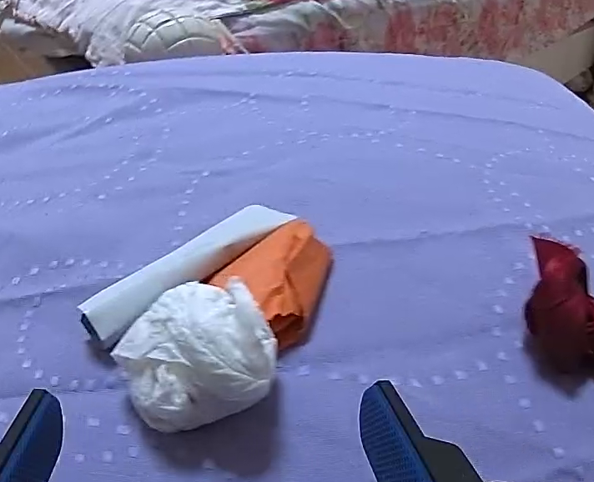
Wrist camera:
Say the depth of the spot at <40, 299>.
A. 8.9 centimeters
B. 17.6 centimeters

B

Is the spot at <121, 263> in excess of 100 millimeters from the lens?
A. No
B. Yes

B

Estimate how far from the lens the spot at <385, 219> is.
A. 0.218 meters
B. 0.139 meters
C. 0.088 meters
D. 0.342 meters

A

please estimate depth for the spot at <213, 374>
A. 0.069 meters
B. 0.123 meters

B

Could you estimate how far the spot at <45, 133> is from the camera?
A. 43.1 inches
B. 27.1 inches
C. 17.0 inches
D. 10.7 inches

D

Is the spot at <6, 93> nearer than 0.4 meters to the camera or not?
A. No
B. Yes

B

